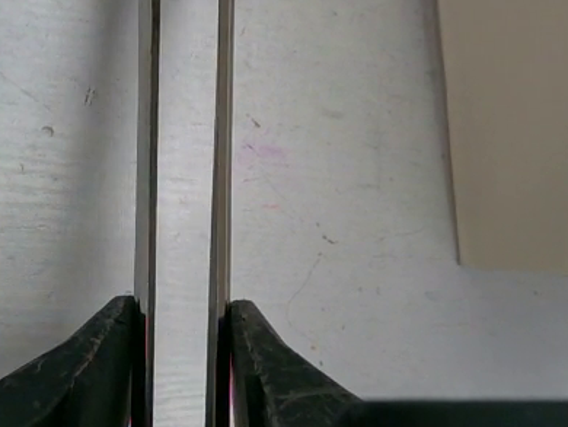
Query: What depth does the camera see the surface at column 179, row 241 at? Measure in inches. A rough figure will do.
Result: 8 in from the camera.
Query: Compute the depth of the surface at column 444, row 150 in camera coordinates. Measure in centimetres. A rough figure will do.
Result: The surface at column 444, row 150 sits about 28 cm away.
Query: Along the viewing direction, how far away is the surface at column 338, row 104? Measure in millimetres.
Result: Depth: 254 mm.
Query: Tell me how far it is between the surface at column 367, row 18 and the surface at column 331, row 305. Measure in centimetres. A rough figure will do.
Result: roughly 13 cm
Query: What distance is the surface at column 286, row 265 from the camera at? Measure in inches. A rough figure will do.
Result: I'd estimate 9 in.
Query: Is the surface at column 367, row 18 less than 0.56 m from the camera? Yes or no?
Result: Yes
